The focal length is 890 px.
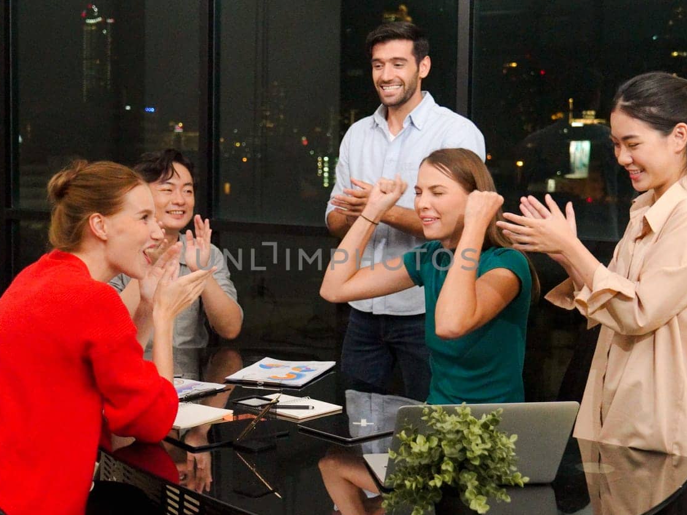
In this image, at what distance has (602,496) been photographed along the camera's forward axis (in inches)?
66.7

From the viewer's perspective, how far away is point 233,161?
4412 millimetres

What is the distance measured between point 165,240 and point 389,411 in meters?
1.32

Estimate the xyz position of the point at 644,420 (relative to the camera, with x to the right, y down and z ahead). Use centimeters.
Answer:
(68, 37, 203)

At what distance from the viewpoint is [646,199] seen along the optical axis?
7.50 feet

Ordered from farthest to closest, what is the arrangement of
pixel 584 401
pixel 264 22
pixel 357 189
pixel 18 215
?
pixel 18 215, pixel 264 22, pixel 357 189, pixel 584 401

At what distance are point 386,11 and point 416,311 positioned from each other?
1.48 meters

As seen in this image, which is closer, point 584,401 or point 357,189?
point 584,401

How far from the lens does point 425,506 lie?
1.40 meters

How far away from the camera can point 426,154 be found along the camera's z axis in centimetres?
327

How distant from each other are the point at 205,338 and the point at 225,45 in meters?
1.69

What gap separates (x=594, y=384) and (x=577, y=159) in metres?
1.61

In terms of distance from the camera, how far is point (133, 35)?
4.70 meters

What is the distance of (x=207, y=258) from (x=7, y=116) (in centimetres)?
257

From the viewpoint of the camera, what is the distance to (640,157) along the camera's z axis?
2.16m

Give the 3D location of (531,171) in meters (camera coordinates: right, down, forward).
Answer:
(0.78, -0.36, 3.70)

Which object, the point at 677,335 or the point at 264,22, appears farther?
the point at 264,22

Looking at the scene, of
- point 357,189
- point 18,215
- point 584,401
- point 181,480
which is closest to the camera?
point 181,480

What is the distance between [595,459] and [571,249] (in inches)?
19.7

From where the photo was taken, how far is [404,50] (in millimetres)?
3218

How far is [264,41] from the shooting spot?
428 cm

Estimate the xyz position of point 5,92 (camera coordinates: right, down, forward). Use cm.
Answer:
(-191, -93, 504)

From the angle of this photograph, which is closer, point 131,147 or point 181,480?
point 181,480
